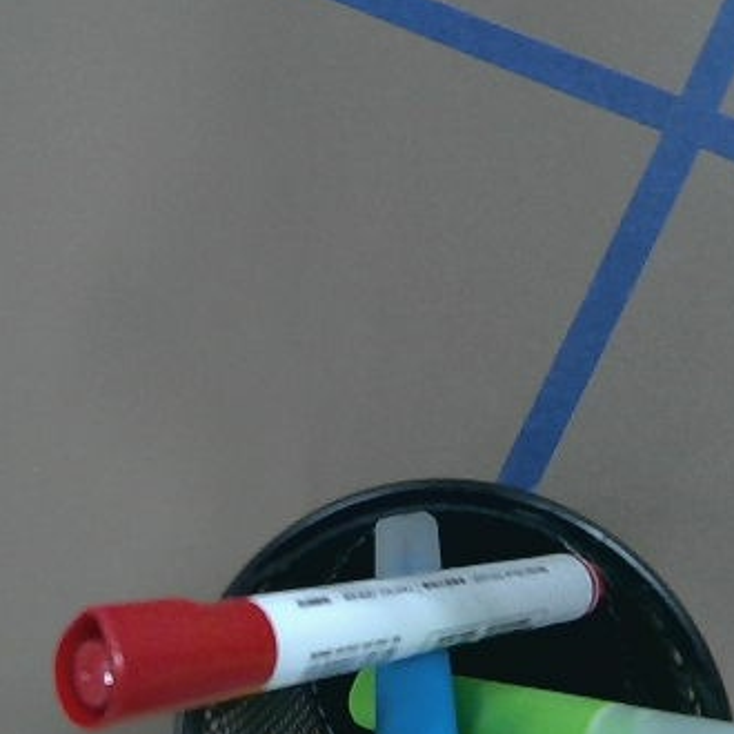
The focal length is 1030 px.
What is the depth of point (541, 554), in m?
0.19
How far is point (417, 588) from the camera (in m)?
0.16
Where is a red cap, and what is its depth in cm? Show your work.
Pixel: (130, 661)
Endpoints: (56, 675), (272, 630)
Size in the image = √((272 - 56)² + (675 - 630)²) = 221 px
Physical size ≈ 2.7 cm
Depth = focal length × physical size / size in the image = 1030 × 2.7 / 221 = 12.6 cm
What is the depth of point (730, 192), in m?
0.26
